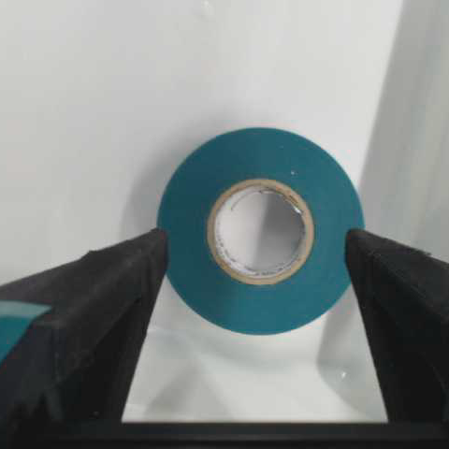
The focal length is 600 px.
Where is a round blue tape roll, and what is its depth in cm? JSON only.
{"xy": [253, 153], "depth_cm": 20.4}
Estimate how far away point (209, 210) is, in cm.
20.5
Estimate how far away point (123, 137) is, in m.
0.23
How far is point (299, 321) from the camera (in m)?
0.20
